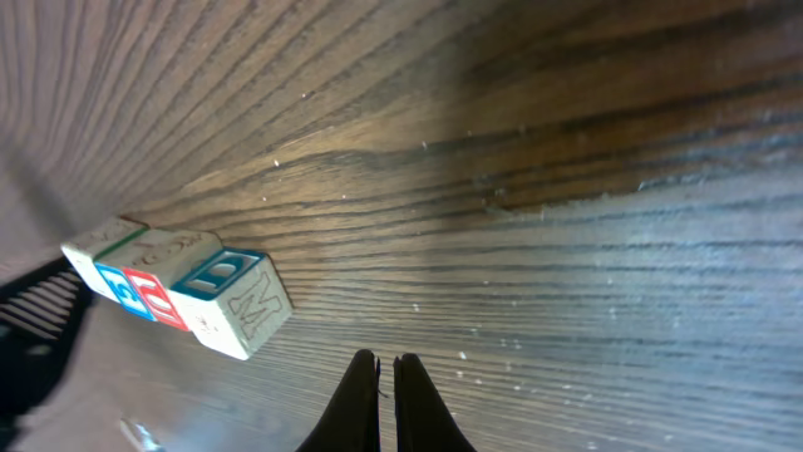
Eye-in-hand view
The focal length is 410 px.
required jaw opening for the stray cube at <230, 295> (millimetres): 40
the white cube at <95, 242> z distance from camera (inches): 7.8
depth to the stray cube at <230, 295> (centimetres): 14.8
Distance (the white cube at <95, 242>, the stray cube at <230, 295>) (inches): 4.0
